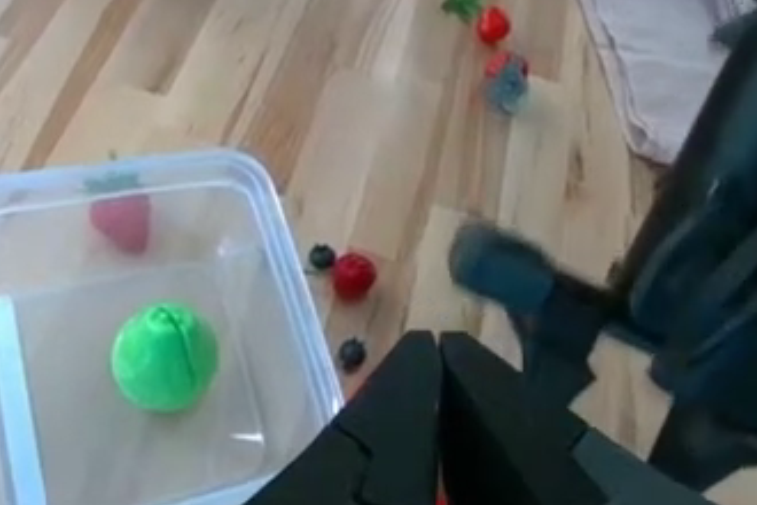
Question: Compared to 100mm, is the green round wider? (yes/no)
Answer: No

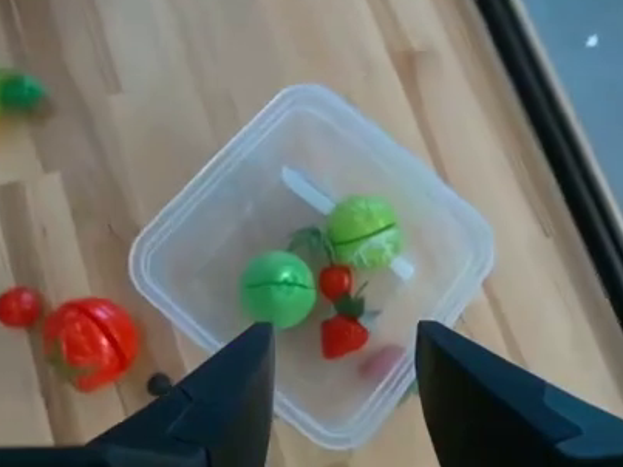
Question: Compared to 60mm, is the small red berry wider? (yes/no)
Answer: No

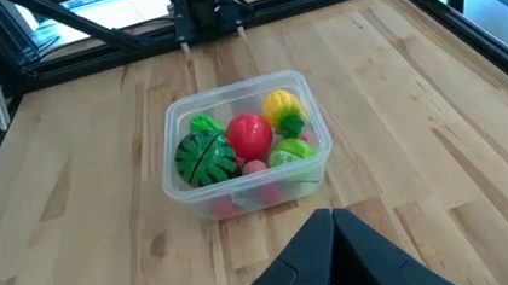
Question: Compared to 40mm, is the green melon wider? (yes/no)
Answer: Yes

